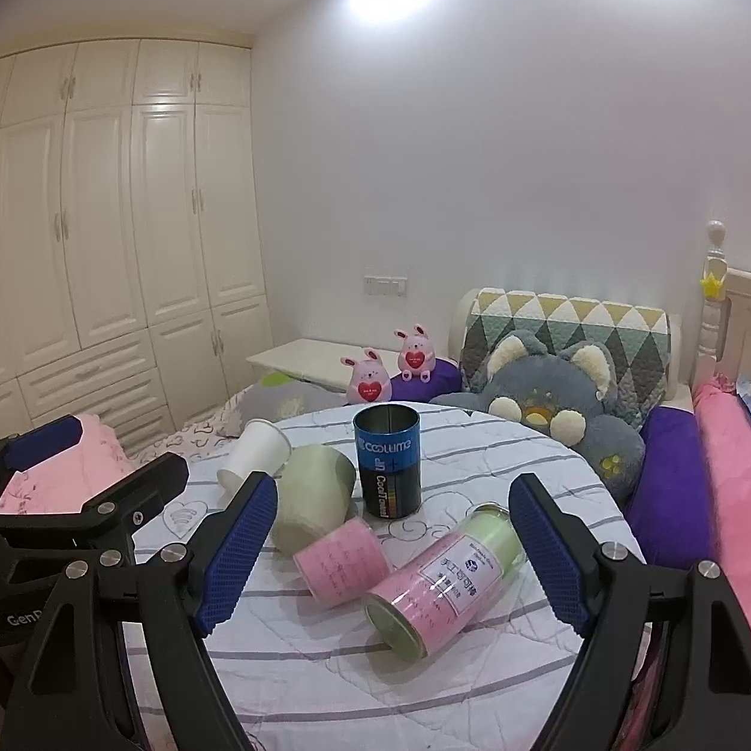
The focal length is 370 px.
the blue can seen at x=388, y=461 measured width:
6 centimeters
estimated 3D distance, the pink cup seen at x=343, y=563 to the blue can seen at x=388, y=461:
11 centimeters
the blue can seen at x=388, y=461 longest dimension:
13 centimeters
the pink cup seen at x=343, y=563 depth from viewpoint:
27 centimeters
